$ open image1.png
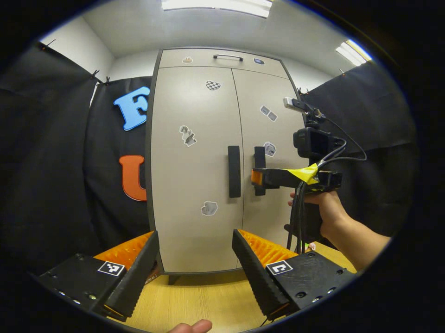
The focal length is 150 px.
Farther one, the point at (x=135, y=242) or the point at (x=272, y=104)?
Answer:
I think the point at (x=272, y=104).
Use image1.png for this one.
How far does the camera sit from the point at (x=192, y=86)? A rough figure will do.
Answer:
Somewhere near 37 cm.
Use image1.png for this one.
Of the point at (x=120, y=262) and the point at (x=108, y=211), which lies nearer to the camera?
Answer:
It looks like the point at (x=120, y=262) is nearer.
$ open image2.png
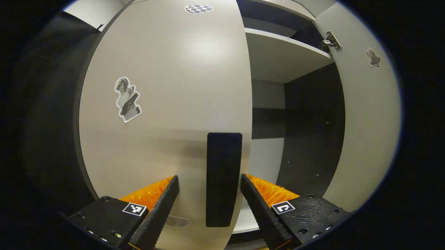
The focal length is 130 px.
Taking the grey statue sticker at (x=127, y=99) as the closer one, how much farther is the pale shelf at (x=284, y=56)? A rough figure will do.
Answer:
Just about 10 cm.
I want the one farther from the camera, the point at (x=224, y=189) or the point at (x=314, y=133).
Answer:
I'd go with the point at (x=314, y=133).
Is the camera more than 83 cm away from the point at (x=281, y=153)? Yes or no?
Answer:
no
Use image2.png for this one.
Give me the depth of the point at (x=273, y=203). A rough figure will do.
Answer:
I'd estimate 8 cm.
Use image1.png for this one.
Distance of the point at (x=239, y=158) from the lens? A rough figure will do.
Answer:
It's 36 cm away.
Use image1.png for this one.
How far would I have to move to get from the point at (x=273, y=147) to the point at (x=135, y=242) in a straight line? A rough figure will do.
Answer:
About 41 cm, straight-line.
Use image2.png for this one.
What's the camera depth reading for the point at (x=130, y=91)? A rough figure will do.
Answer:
I'd estimate 12 cm.
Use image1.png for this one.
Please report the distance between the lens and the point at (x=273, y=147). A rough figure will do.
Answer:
It's roughly 42 cm from the lens.
